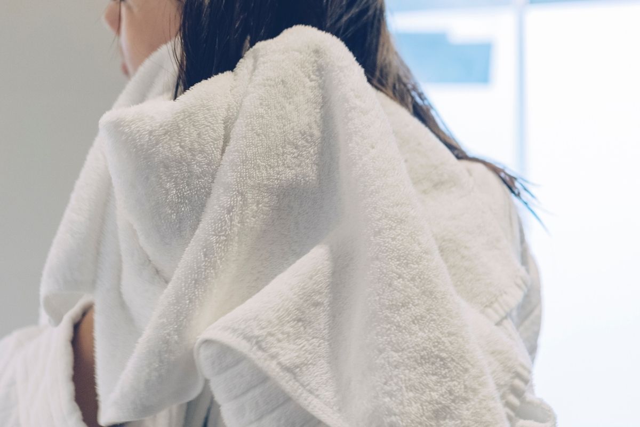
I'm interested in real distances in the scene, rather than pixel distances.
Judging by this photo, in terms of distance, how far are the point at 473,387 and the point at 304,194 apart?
0.43 ft

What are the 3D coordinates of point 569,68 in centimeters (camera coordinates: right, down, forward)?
(52, -30, 109)

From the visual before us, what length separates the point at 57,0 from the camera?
0.66m

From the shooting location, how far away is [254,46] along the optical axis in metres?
0.33

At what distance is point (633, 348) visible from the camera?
1.03m

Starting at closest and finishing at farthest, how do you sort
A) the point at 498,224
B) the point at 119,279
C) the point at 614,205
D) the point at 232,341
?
the point at 232,341, the point at 119,279, the point at 498,224, the point at 614,205

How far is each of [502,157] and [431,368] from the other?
3.19 ft

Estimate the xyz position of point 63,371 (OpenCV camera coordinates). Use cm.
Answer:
(-18, 11, 37)

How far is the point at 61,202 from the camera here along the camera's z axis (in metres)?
0.69

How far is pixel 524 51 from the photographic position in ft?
3.64

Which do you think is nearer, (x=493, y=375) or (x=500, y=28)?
(x=493, y=375)

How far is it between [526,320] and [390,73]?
9.5 inches

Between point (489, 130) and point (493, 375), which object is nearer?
point (493, 375)

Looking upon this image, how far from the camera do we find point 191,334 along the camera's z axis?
272 millimetres

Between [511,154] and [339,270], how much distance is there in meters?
0.94

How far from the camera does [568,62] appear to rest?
1091 mm

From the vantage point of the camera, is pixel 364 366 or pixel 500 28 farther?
pixel 500 28

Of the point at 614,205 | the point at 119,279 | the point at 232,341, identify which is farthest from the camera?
the point at 614,205

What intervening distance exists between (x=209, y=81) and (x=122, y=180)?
74 mm

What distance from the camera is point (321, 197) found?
30 centimetres

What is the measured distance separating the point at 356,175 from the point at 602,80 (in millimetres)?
1007

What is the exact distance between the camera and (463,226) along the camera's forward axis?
0.34m

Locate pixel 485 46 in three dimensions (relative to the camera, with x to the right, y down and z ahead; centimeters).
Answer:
(36, -36, 115)
